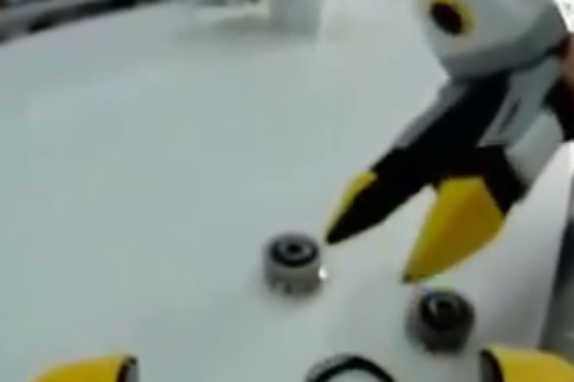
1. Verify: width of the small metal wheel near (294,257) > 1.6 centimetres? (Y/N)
Y
